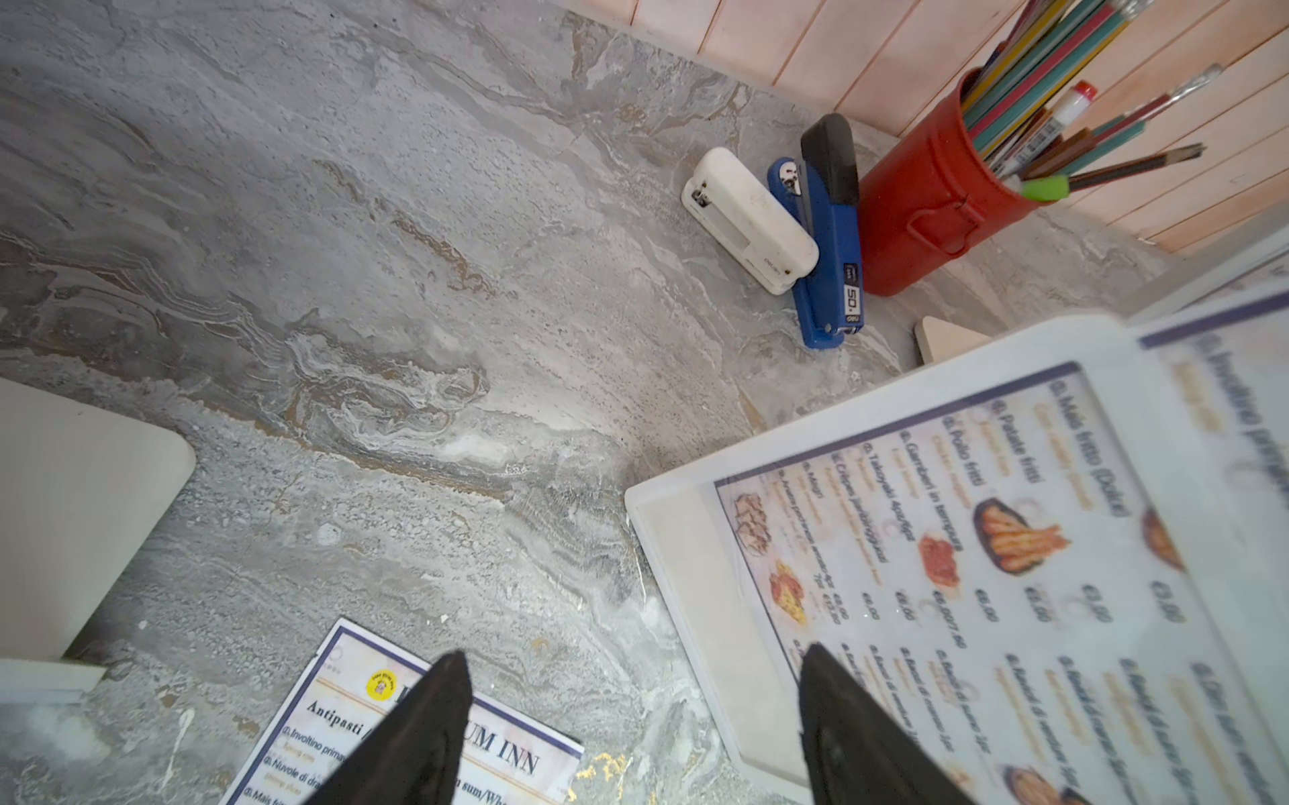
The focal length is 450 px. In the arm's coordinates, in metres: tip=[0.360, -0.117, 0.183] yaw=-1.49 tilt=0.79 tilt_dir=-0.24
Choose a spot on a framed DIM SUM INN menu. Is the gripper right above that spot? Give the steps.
Framed DIM SUM INN menu: pixel (973, 529)
Going straight down, the gripper lands at: (542, 593)
Error right in the picture ~ 0.105 m
Error up in the picture ~ 0.027 m
Picture right, in the arm's axes = (cos(yaw), sin(yaw)) = (cos(-1.49), sin(-1.49)) = (0.081, -0.997)
Picture up, in the arm's axes = (-sin(yaw), cos(yaw)) = (0.997, 0.081)
Move = error right * picture right + error up * picture up = 0.105 * (0.081, -0.997) + 0.027 * (0.997, 0.081) = (0.035, -0.102) m
New position = tip + move = (0.360, -0.117) + (0.035, -0.102) = (0.395, -0.219) m
Length of the move = sqrt(0.035**2 + (-0.102)**2) = 0.108 m
Lined up (within 0.02 m)? 0.108 >= 0.02, so no
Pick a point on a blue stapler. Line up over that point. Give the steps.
Blue stapler: pixel (816, 188)
Going straight down, the gripper lands at: (542, 593)
Error right in the picture ~ 0.176 m
Error up in the picture ~ 0.253 m
Picture right, in the arm's axes = (cos(yaw), sin(yaw)) = (cos(-1.49), sin(-1.49)) = (0.081, -0.997)
Picture up, in the arm's axes = (-sin(yaw), cos(yaw)) = (0.997, 0.081)
Move = error right * picture right + error up * picture up = 0.176 * (0.081, -0.997) + 0.253 * (0.997, 0.081) = (0.266, -0.155) m
New position = tip + move = (0.360, -0.117) + (0.266, -0.155) = (0.626, -0.272) m
Length of the move = sqrt(0.266**2 + (-0.155)**2) = 0.308 m
Already lined up (within 0.02 m)? 0.308 >= 0.02, so no
